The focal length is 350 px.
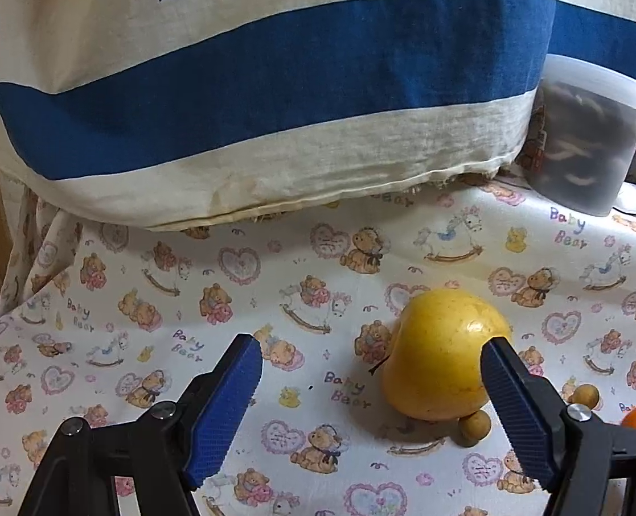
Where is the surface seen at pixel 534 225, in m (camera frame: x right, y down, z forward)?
(0.144, -0.021, 0.200)

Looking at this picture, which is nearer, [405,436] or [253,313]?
[405,436]

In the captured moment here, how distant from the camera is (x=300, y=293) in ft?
0.869

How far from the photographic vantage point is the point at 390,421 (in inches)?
8.61

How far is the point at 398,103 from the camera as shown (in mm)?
163

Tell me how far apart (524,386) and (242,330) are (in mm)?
233

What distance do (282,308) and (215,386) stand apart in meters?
0.183

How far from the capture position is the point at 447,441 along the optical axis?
201 mm

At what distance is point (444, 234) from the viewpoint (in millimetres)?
222

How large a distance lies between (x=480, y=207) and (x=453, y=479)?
0.588 feet

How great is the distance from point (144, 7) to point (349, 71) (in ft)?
0.406

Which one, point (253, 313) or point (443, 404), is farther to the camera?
point (253, 313)

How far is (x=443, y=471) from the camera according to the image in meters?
0.182

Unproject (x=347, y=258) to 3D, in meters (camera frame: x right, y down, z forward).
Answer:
(0.021, 0.000, 0.250)

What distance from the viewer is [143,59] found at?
0.516 feet

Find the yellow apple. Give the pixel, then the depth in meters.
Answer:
(442, 356), 0.177 meters

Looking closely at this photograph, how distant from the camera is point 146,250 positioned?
0.280 m

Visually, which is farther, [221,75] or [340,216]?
[340,216]
